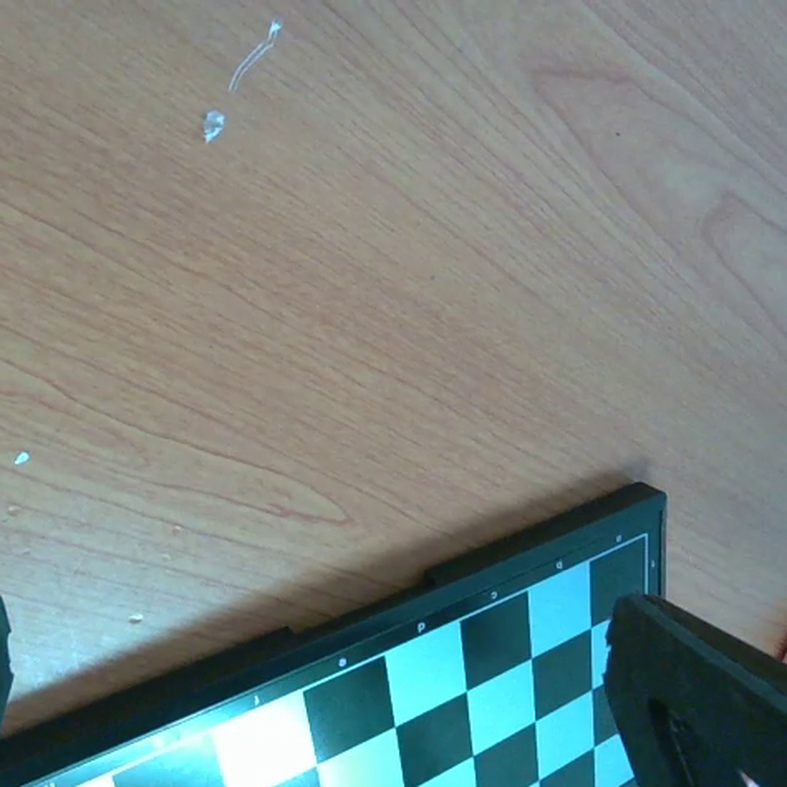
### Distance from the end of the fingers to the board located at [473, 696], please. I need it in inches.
About 7.1 in from the board located at [473, 696].

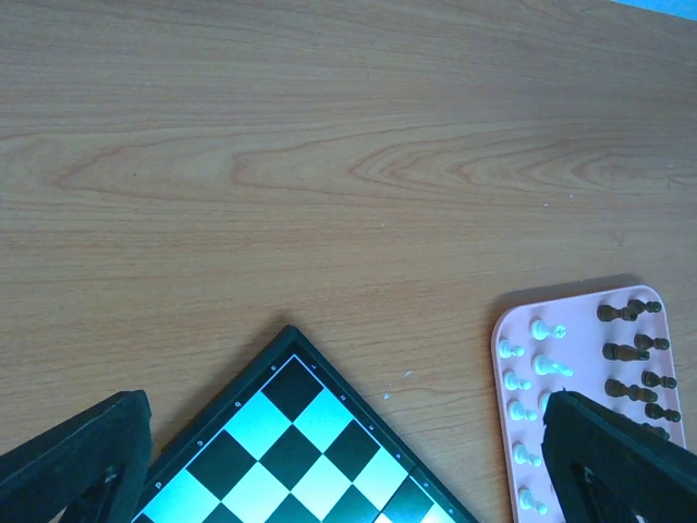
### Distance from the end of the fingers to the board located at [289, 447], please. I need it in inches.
About 8.2 in from the board located at [289, 447].

